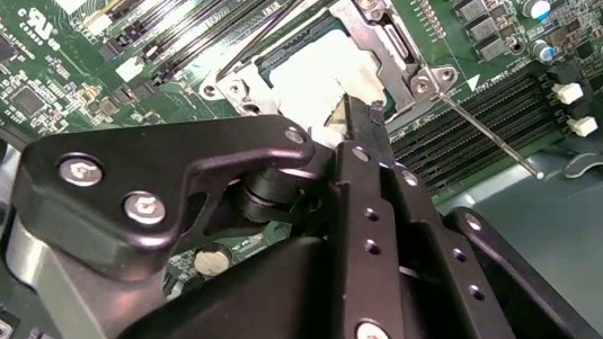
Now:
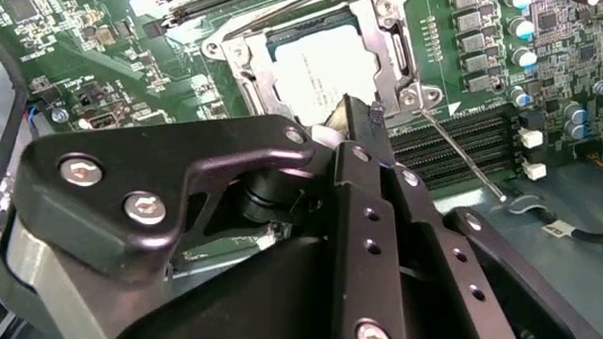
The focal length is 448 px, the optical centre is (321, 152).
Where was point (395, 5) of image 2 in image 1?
out of view
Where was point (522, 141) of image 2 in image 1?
[559, 98]
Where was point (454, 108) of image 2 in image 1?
[475, 82]
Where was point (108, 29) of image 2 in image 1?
[109, 100]
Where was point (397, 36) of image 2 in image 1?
[389, 26]
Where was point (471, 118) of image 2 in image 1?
[496, 88]
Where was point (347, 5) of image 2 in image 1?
[327, 9]
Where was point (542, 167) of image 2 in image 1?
[591, 120]
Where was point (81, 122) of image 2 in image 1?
hidden
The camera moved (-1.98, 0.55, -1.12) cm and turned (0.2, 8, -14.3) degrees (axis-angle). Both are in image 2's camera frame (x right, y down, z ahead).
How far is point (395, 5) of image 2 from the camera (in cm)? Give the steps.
Same point in image 1: out of view, so can't triangulate
Depth ≈ 19.5 cm
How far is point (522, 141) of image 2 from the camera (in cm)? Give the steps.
Same point in image 1: (559, 98)
Lens distortion: small
Without the rotation = (559, 98) rotated by (-0.2, -8, 14.3) degrees = (490, 152)
Disparity in x = 490 - 522 = -32 px
Pixels from centre = 490 - 321 = 169 px
Depth = (focal length · move right - pixels from centre · move ahead) / disparity = (448 · (-1.98) - 169 · (-1.12)) / (-32) = (-887.04 - (-189.28)) / (-32) = -697.76 / (-32) = 21.8 cm
